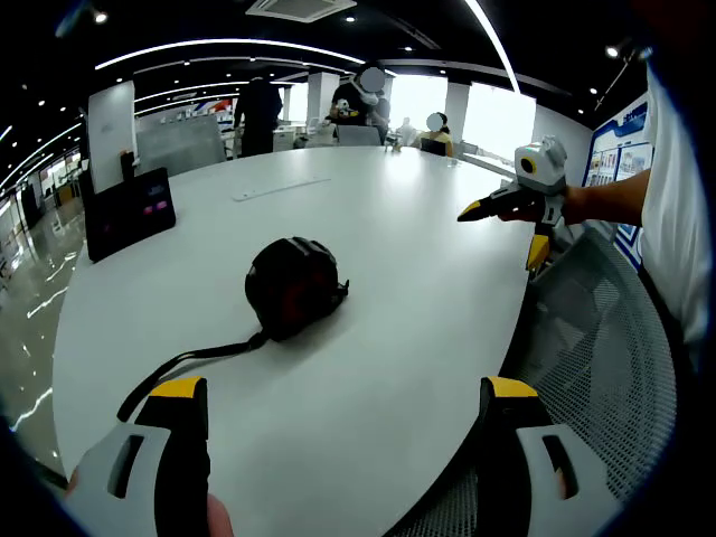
nearest pick (the point at [331, 172], the point at [347, 266]): The point at [347, 266]
which farther the point at [371, 139] vs the point at [329, 181]: The point at [371, 139]
greater camera distance (the point at [285, 421], the point at [452, 270]): The point at [452, 270]
the point at [203, 116] depth estimate: 85.6 centimeters
